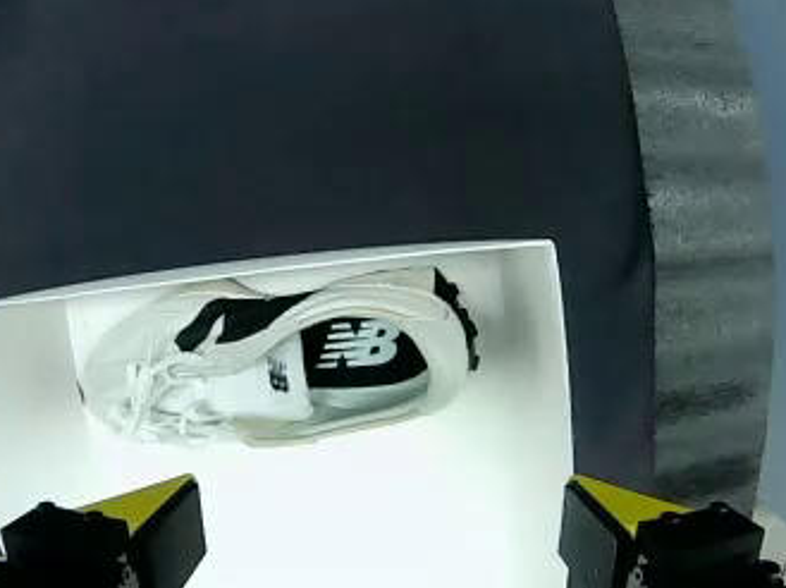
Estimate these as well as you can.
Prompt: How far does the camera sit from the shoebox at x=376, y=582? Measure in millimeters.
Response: 379 millimeters.

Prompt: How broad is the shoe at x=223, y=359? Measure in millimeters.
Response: 88 millimeters.

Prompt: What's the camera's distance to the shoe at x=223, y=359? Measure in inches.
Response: 11.5 inches.

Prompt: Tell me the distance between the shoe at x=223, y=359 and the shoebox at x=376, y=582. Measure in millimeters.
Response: 240 millimeters.

